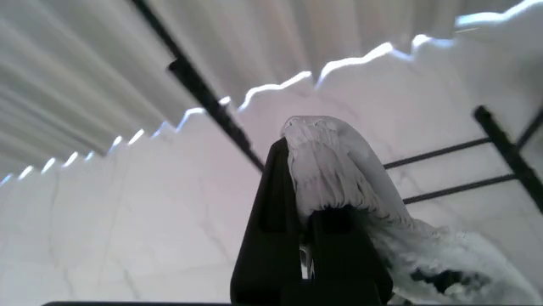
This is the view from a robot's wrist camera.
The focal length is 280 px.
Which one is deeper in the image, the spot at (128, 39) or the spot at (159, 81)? spot at (159, 81)
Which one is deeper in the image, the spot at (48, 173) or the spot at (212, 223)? spot at (48, 173)
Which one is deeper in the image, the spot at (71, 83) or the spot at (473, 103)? spot at (71, 83)
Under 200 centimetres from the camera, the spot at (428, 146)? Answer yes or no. yes
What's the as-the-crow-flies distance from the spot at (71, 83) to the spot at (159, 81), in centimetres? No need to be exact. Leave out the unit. 39
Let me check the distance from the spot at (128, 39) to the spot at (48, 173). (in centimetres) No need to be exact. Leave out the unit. 121
